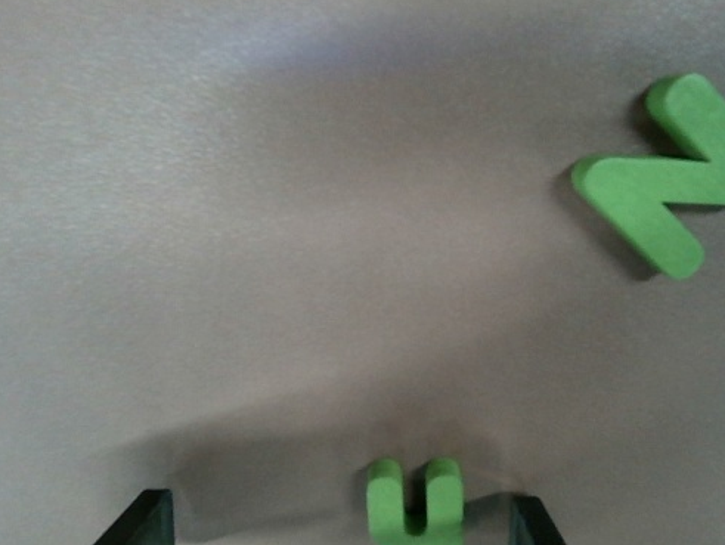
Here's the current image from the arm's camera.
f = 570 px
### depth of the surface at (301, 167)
about 123 mm

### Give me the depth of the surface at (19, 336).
about 136 mm

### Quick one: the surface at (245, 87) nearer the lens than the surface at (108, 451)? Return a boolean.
true

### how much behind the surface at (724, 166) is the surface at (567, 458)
about 26 mm

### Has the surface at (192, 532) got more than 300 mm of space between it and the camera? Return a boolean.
false

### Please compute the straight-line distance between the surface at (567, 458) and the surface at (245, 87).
about 112 mm

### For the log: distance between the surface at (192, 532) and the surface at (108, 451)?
about 31 mm

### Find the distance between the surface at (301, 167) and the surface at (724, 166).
about 84 mm

